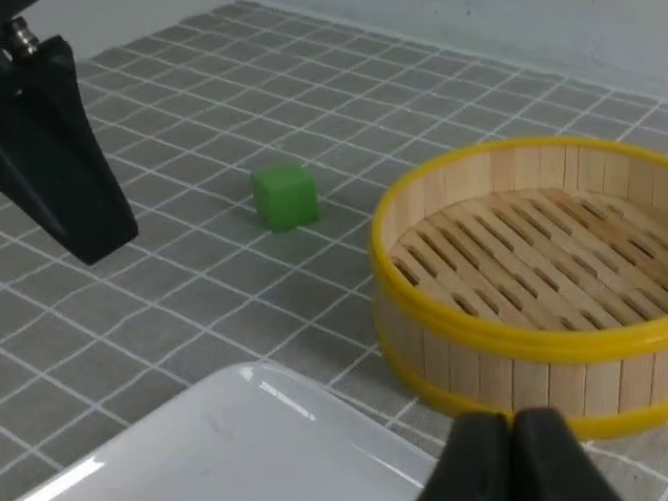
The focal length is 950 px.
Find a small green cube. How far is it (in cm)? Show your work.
Pixel: (284, 194)
Opposite edges: (277, 165), (293, 229)
Size in pixels = √((293 - 277)² + (229 - 165)²) = 66 px
True size ≈ 4.7 cm
Depth = focal length × true size / size in pixels = 950 × 4.7 / 66 = 67.7 cm
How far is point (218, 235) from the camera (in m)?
0.684
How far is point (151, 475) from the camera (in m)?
0.482
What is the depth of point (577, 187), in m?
0.644
